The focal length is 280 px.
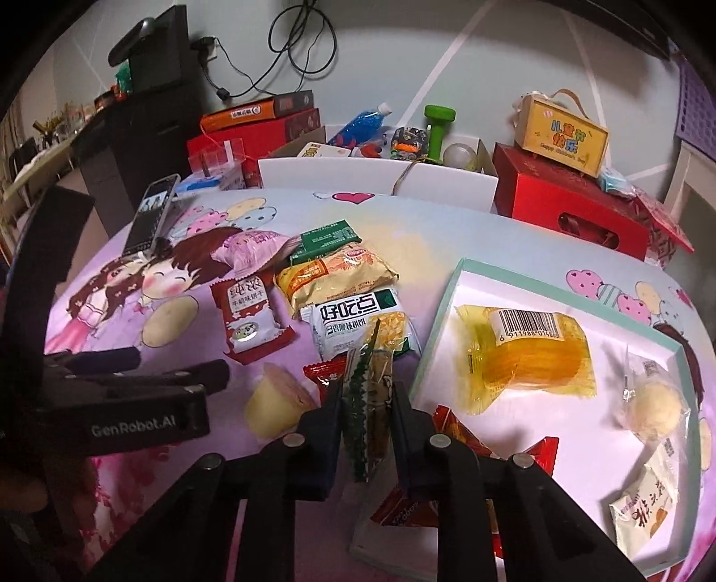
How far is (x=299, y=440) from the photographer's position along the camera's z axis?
0.077 metres

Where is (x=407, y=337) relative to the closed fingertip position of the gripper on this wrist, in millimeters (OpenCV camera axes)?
(29, -22, 51)

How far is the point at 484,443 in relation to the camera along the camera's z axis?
0.485 ft

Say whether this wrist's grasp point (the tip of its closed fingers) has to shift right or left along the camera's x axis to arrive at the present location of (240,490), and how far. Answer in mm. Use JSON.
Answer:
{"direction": "left", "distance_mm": 37}

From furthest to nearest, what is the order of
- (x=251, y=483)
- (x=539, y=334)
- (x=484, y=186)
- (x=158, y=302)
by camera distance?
(x=484, y=186) > (x=158, y=302) > (x=539, y=334) > (x=251, y=483)

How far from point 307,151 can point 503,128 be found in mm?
467

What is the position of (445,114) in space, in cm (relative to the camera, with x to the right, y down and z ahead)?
(18.5, -44.7, 46.9)

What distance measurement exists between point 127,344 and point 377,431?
262mm

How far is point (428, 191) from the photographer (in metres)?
0.382

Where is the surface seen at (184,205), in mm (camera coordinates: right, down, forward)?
(-328, -205, 401)

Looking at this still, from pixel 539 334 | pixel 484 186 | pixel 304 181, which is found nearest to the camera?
pixel 539 334

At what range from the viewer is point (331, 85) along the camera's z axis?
522 millimetres

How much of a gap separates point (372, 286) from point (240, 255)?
0.371 ft

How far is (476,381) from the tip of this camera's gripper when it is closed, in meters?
0.072

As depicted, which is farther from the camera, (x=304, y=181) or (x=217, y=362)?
(x=304, y=181)

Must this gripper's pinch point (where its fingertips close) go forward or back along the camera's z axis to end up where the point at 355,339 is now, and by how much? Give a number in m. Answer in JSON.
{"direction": "forward", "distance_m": 0.048}

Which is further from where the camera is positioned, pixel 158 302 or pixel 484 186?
pixel 484 186

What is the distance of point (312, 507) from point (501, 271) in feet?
0.748

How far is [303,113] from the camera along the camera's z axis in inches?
20.37

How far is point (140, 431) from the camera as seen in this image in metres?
0.067

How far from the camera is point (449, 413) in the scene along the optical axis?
141 millimetres

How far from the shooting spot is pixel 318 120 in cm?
59.7

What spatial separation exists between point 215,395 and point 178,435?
0.346 ft

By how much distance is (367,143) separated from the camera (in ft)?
1.750

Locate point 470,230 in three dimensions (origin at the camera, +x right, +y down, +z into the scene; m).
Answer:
(0.131, -0.104, 0.306)

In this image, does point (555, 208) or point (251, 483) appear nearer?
point (251, 483)

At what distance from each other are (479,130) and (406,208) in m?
0.422
